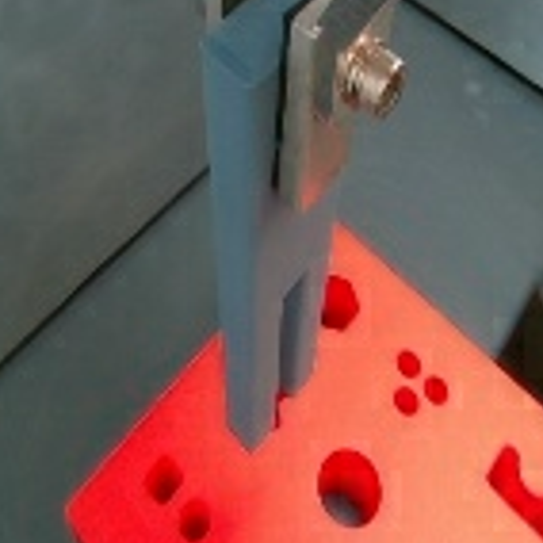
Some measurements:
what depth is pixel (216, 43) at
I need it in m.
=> roughly 0.123 m
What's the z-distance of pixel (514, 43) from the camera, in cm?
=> roughly 59.7 cm
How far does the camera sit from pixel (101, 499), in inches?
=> roughly 12.9 in
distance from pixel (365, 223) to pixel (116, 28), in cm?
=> roughly 22.9 cm
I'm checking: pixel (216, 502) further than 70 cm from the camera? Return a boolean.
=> false
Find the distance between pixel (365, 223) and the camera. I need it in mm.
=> roughly 494 mm
